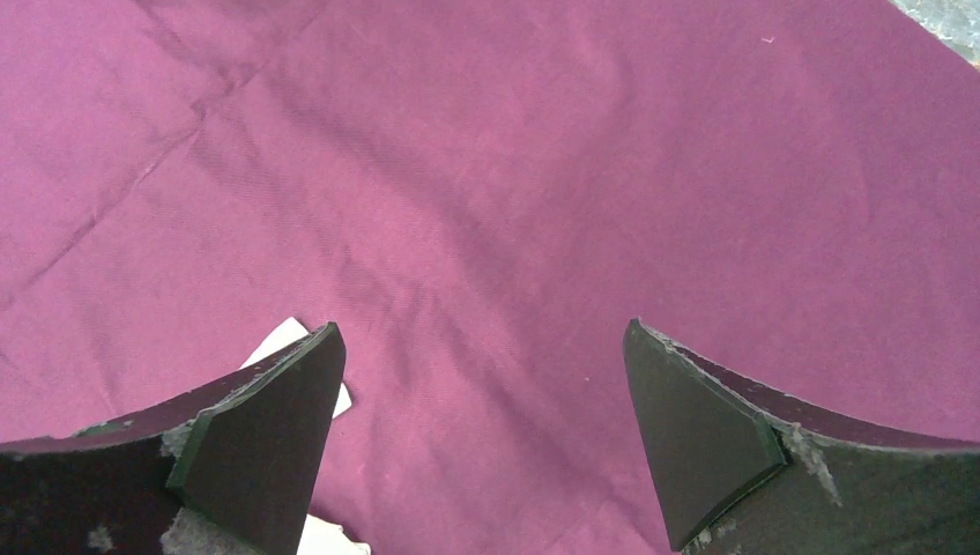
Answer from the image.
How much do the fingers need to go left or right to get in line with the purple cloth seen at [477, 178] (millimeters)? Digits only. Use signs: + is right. -4
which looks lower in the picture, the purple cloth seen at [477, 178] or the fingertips the fingertips
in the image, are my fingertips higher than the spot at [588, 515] yes
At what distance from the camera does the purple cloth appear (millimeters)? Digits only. 280
